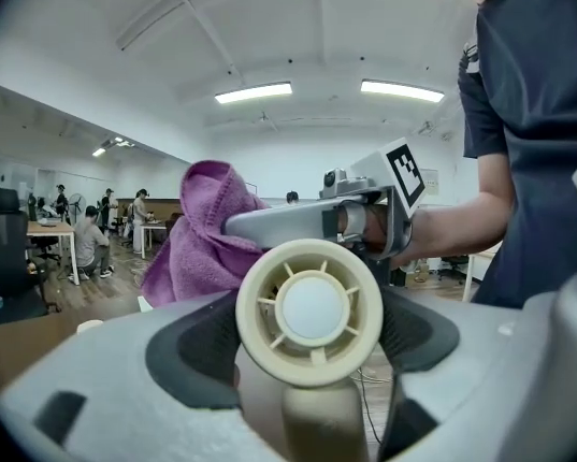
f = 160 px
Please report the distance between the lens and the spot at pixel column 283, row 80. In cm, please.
201.5
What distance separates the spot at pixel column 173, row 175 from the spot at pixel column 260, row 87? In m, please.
3.396
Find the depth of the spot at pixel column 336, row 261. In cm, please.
8.0
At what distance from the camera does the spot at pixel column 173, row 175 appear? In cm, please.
373.7
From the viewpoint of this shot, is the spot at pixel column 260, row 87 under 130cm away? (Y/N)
N
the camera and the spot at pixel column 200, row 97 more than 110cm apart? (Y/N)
Y
